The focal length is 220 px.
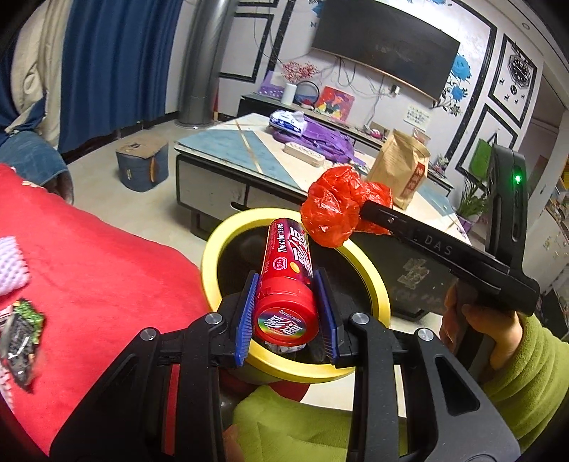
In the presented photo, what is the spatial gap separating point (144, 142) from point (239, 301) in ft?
4.391

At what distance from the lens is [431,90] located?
1.308 m

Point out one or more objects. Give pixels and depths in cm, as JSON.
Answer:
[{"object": "bin", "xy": [220, 248], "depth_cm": 26.3}]

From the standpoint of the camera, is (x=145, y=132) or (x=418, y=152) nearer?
(x=418, y=152)

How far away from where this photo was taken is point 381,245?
25.10 inches

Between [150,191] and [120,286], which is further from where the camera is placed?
[150,191]

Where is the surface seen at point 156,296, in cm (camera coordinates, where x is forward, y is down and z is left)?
(14.7, 5.7, 10.2)

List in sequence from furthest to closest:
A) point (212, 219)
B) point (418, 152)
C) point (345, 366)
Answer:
point (212, 219) > point (418, 152) > point (345, 366)

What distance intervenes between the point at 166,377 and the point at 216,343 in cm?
2.4

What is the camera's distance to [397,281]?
70.2cm

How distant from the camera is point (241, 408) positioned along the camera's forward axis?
21.9 cm

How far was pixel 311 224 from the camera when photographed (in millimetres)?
179

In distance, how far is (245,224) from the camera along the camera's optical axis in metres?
0.316

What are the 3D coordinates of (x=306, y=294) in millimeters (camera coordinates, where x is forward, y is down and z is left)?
(98, 32, -10)

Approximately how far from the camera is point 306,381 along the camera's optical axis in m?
0.172

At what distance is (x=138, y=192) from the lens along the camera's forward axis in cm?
104.7

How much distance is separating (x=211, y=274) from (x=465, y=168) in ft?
7.836

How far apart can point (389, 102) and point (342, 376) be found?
2082 mm
